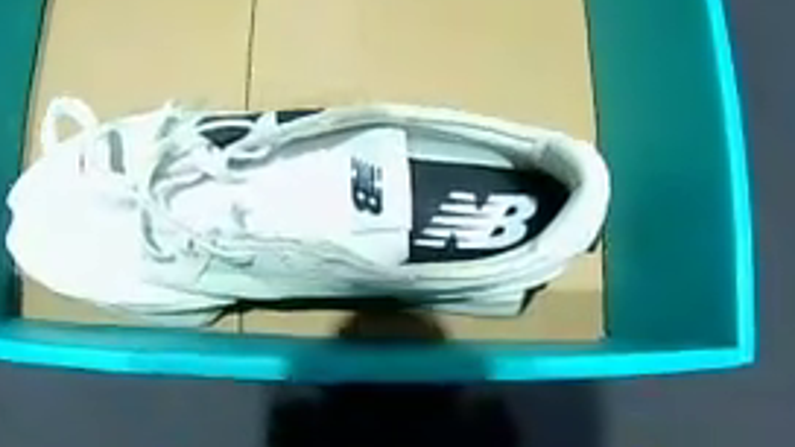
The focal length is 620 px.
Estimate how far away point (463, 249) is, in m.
0.30
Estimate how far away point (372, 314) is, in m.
0.34
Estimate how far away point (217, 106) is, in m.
0.34
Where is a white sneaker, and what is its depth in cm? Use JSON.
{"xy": [173, 214], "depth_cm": 25.5}
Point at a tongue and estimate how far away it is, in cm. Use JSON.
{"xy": [337, 191], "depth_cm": 24.0}
